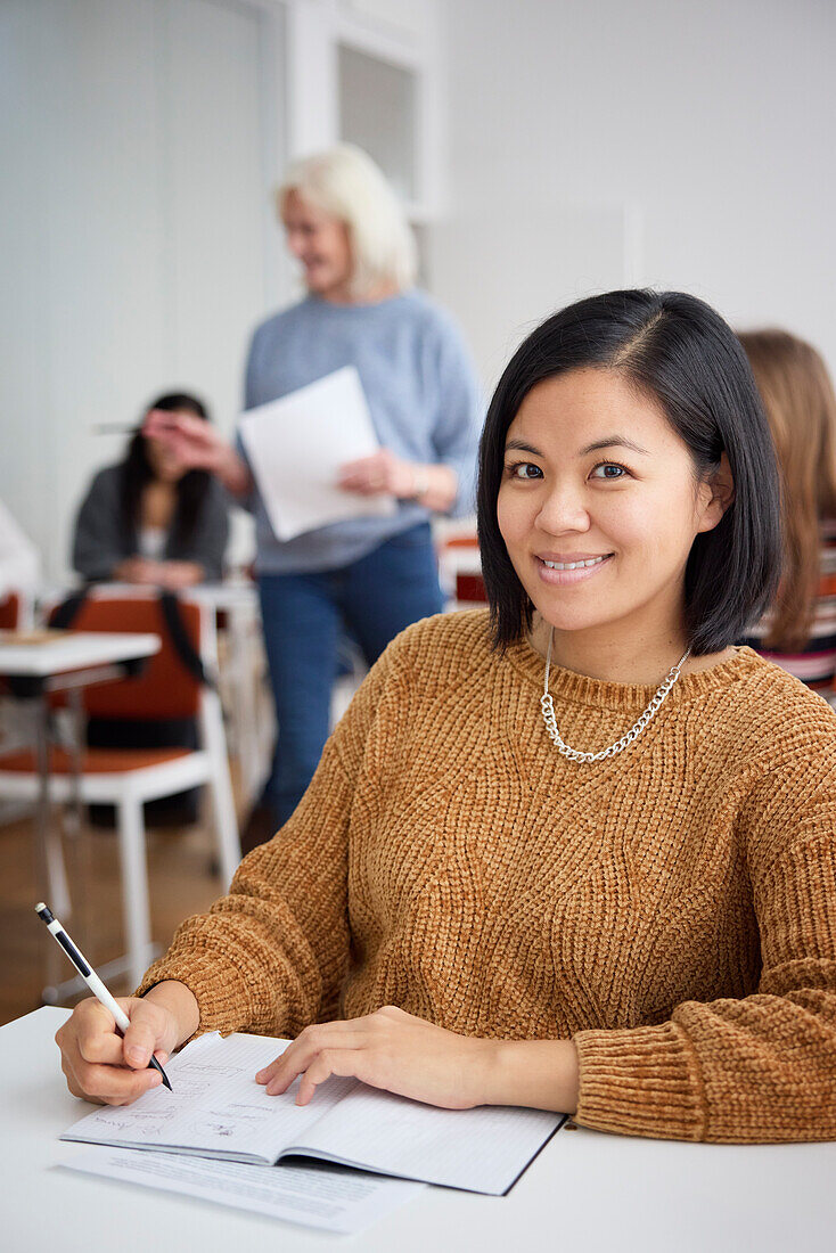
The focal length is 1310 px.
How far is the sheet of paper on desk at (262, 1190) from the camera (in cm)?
77.2
